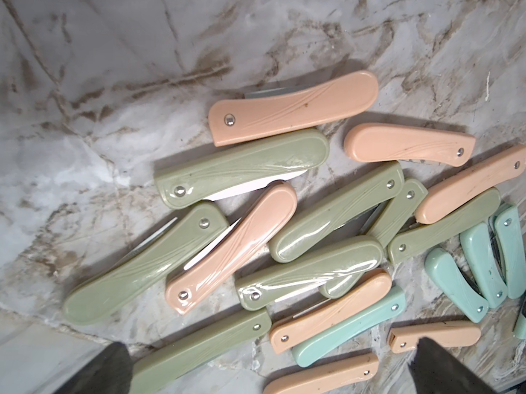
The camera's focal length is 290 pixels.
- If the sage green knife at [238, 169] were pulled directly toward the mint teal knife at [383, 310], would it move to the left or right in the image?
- right
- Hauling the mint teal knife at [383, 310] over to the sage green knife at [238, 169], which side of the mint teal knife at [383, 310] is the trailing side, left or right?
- right
